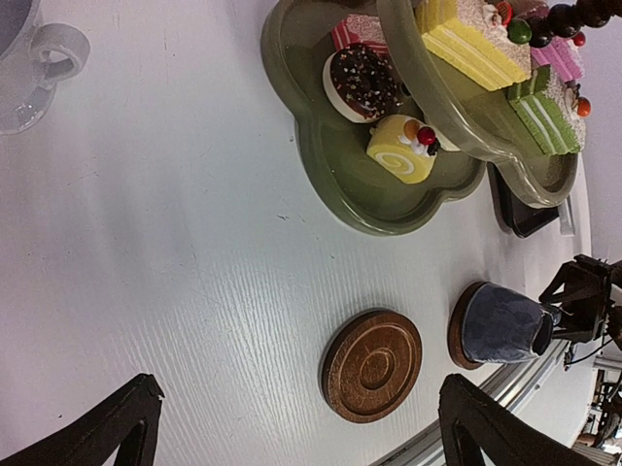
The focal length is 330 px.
[request] Scanning the gripper right-to-left across the camera view, does it line up with the mug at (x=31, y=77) after or before crossing where it is now?
[reply] after
[request] To back off from the mug, should the gripper head left or right in the camera's view?
[reply] right
